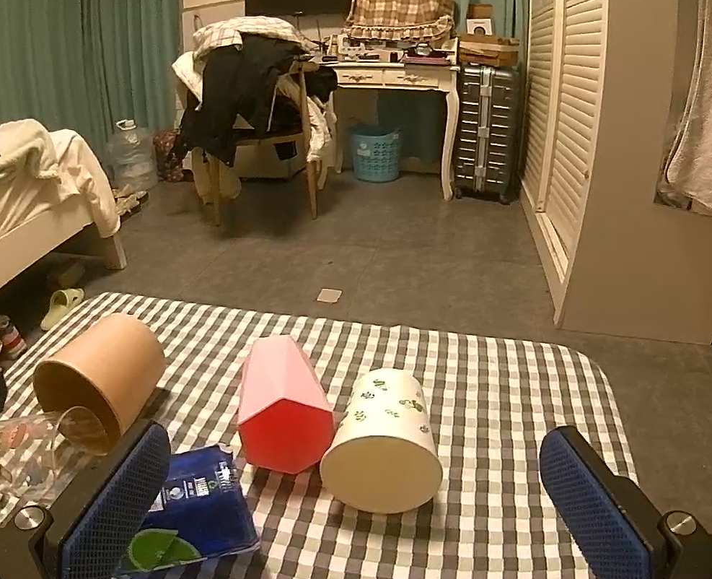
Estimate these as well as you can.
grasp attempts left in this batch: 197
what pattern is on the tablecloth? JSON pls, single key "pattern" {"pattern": "checkered"}
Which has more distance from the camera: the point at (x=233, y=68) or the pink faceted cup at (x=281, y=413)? the point at (x=233, y=68)
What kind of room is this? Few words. a lived-in bedroom
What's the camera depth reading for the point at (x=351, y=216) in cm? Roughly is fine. 209 centimetres
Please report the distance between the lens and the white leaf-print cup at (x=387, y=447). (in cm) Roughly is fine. 24 centimetres
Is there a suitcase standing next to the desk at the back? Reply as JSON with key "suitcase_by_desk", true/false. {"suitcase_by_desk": true}
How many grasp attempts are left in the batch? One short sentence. There are 197 grasp attempts left in the batch.
